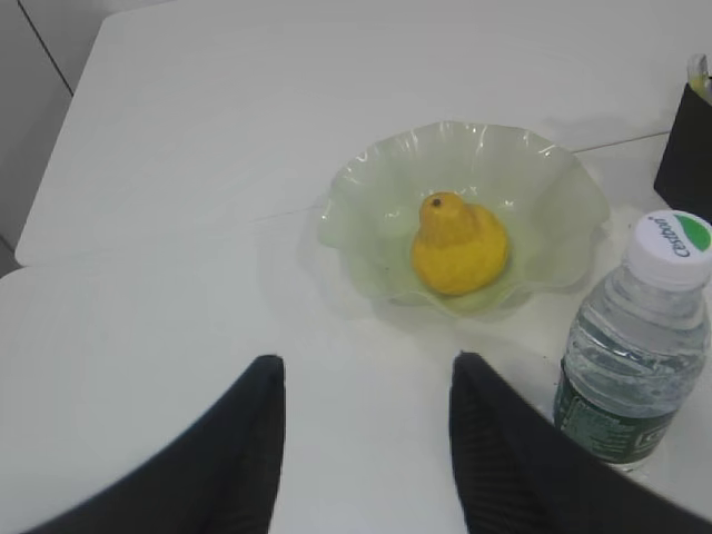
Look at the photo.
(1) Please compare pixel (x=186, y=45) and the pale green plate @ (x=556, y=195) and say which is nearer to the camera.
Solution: pale green plate @ (x=556, y=195)
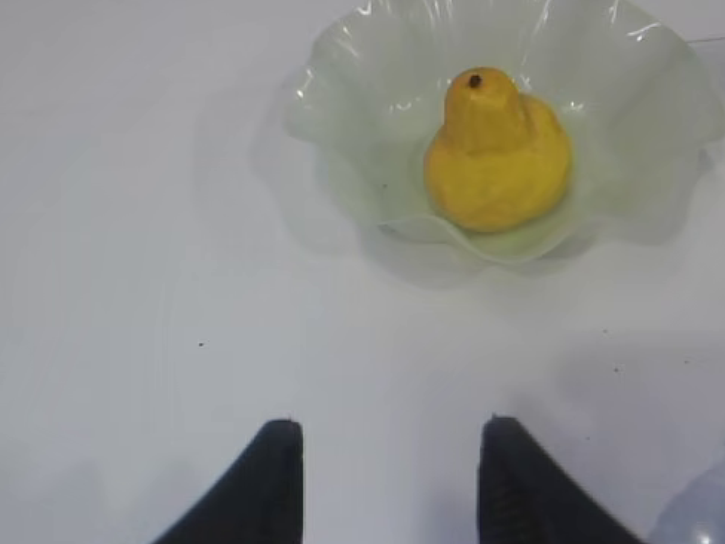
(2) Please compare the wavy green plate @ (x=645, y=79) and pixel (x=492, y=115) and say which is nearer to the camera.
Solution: pixel (x=492, y=115)
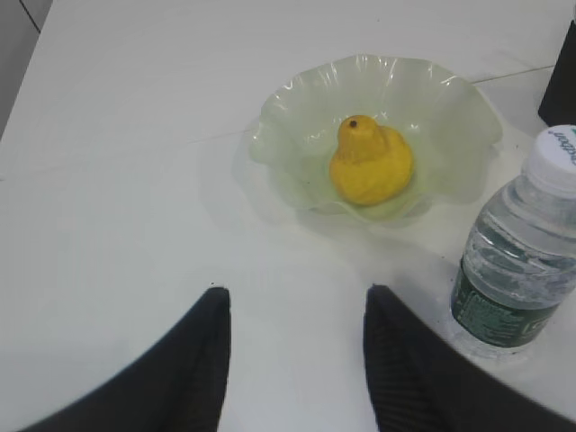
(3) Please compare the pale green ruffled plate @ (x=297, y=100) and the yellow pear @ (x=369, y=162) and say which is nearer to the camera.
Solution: yellow pear
